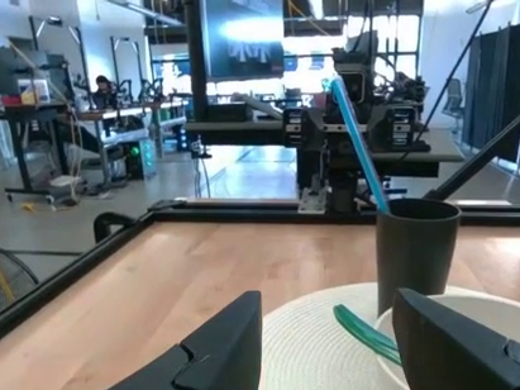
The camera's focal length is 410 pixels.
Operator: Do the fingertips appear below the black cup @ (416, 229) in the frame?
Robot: Yes.
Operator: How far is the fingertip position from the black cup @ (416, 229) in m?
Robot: The black cup @ (416, 229) lies roughly 0.27 metres from the fingertips.
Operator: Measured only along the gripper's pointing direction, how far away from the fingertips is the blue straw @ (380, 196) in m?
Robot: Counting only the direction the gripper points, the blue straw @ (380, 196) is ahead of the jaw tips by 0.28 metres.
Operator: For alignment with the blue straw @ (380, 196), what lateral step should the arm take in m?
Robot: Lining my fingers up with the blue straw @ (380, 196) takes a sideways move of 0.08 metres right.
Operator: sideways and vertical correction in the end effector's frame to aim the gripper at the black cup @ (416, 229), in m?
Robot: The in-plane displacement from the gripper axis to the black cup @ (416, 229) amounts to 0.10 metres right and 0.06 metres down.
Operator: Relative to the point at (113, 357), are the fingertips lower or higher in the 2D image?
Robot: The fingertips are higher in the 2D image.
